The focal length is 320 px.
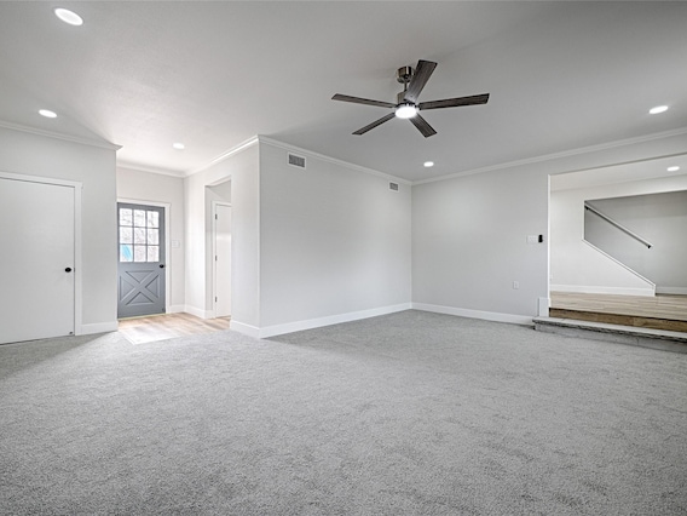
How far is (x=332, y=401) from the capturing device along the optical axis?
8.57 ft

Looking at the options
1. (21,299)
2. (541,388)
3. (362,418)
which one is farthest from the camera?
(21,299)

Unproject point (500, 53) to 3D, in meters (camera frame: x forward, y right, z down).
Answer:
(2.69, 1.31, -1.70)

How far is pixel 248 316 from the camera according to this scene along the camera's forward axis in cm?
485

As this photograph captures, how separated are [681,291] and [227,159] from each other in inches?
398

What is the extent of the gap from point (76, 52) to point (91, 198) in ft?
9.22

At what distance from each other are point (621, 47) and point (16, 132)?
6.79 meters

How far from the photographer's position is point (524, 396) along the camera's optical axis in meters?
2.67

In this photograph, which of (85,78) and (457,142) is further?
(457,142)

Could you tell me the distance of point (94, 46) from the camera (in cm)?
263

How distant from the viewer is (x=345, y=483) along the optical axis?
165 cm

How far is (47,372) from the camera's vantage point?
323 cm

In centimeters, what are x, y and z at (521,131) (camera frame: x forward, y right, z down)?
(434, 240, -170)

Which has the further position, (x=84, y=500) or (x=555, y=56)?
(x=555, y=56)

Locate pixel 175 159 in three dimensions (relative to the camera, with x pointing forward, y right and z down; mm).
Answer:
(5752, -2952, -1743)

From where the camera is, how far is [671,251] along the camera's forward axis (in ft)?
24.6

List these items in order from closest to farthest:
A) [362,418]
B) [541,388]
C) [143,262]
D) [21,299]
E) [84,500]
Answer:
[84,500], [362,418], [541,388], [21,299], [143,262]

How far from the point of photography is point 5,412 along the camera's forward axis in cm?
241

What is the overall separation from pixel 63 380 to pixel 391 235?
548 cm

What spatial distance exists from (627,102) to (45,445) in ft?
19.3

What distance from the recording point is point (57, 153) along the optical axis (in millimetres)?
4640

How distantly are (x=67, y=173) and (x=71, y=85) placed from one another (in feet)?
6.63

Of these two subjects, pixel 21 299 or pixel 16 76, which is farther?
pixel 21 299
